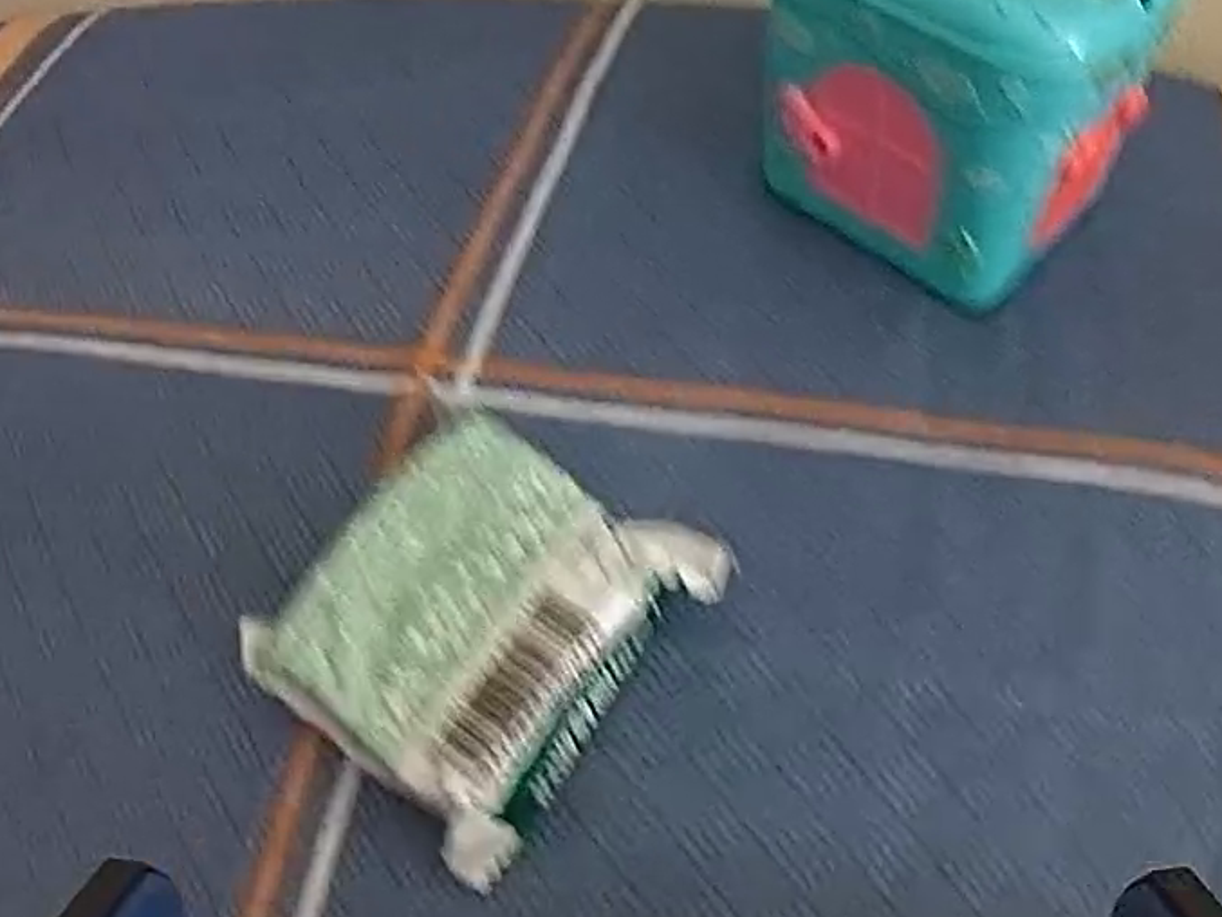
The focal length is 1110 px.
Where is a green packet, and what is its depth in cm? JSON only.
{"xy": [472, 621], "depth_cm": 18.2}
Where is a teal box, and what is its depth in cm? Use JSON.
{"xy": [973, 9], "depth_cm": 18.5}
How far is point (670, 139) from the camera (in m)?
0.28
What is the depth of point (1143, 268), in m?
0.26
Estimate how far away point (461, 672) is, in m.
0.18
